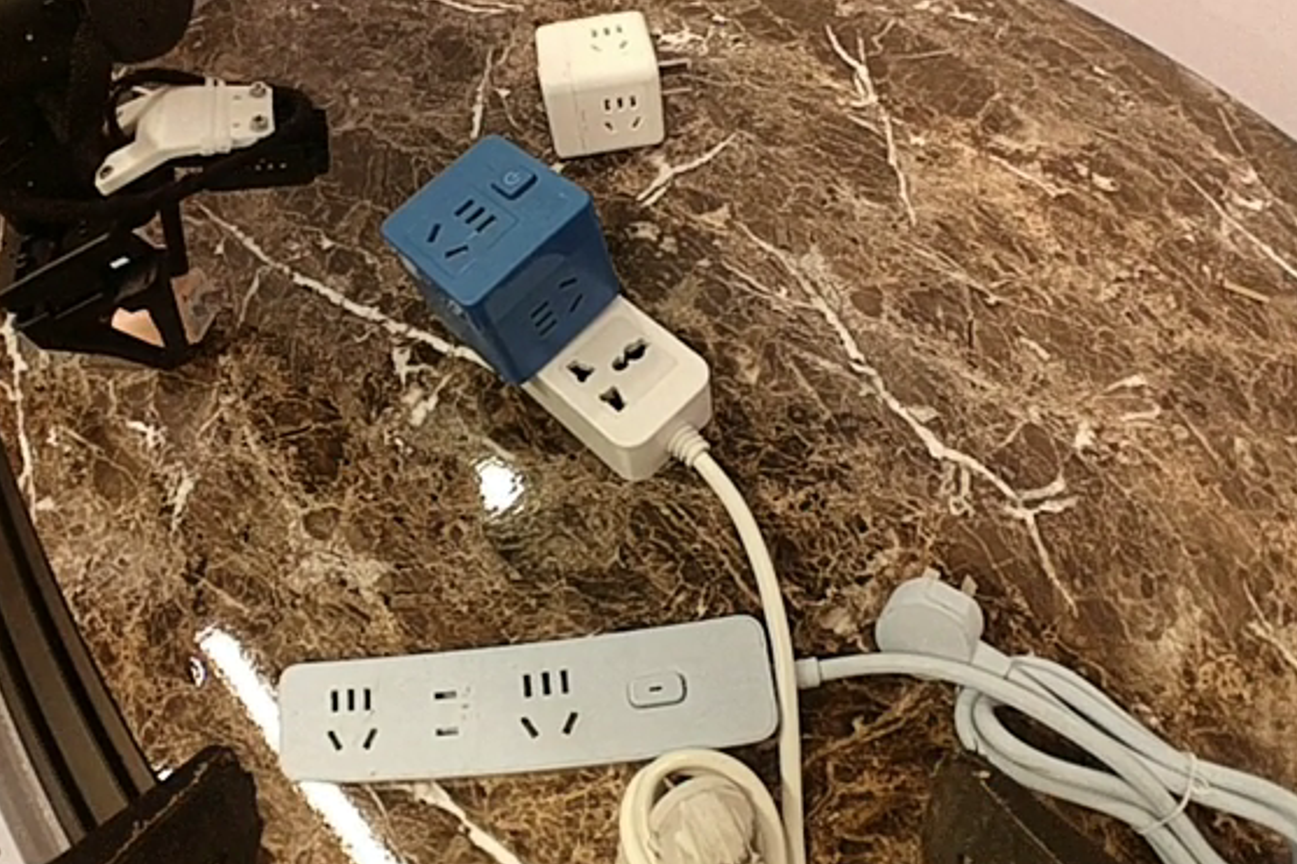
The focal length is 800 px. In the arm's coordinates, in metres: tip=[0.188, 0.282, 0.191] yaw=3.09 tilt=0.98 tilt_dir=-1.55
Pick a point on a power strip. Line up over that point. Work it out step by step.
Power strip: at (620, 697)
Going straight down, the gripper lands at: (647, 817)
Error right in the image ≈ -0.009 m
Error up in the image ≈ 0.040 m
Image right, in the arm's axes = (cos(yaw), sin(yaw)) = (cos(3.09), sin(3.09)) = (-0.999, 0.052)
Image up, in the arm's axes = (-sin(yaw), cos(yaw)) = (-0.052, -0.999)
Move = error right × image right + error up × image up = -0.009 × (-0.999, 0.052) + 0.040 × (-0.052, -0.999) = (0.007, -0.040) m
New position = tip + move = (0.188, 0.282) + (0.007, -0.040) = (0.195, 0.242) m
Length of the move = √(0.007² + (-0.040)²) = 0.041 m
Lined up to begin with (within 0.02 m)? 0.041 ≥ 0.02, so no
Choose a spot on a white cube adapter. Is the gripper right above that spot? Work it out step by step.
White cube adapter: at (599, 64)
Going straight down, the gripper lands at: (647, 817)
Error right in the image ≈ -0.012 m
Error up in the image ≈ 0.320 m
Image right, in the arm's axes = (cos(yaw), sin(yaw)) = (cos(3.09), sin(3.09)) = (-0.999, 0.052)
Image up, in the arm's axes = (-sin(yaw), cos(yaw)) = (-0.052, -0.999)
Move = error right × image right + error up × image up = -0.012 × (-0.999, 0.052) + 0.320 × (-0.052, -0.999) = (-0.005, -0.320) m
New position = tip + move = (0.188, 0.282) + (-0.005, -0.320) = (0.183, -0.038) m
Length of the move = √((-0.005)² + (-0.320)²) = 0.320 m
Lined up (within 0.02 m)? 0.320 ≥ 0.02, so no
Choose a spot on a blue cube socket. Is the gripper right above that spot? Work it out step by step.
Blue cube socket: at (501, 248)
Going straight down, the gripper lands at: (647, 817)
Error right in the image ≈ -0.041 m
Error up in the image ≈ 0.175 m
Image right, in the arm's axes = (cos(yaw), sin(yaw)) = (cos(3.09), sin(3.09)) = (-0.999, 0.052)
Image up, in the arm's axes = (-sin(yaw), cos(yaw)) = (-0.052, -0.999)
Move = error right × image right + error up × image up = -0.041 × (-0.999, 0.052) + 0.175 × (-0.052, -0.999) = (0.032, -0.177) m
New position = tip + move = (0.188, 0.282) + (0.032, -0.177) = (0.220, 0.105) m
Length of the move = √(0.032² + (-0.177)²) = 0.180 m
Lined up (within 0.02 m)? 0.180 ≥ 0.02, so no
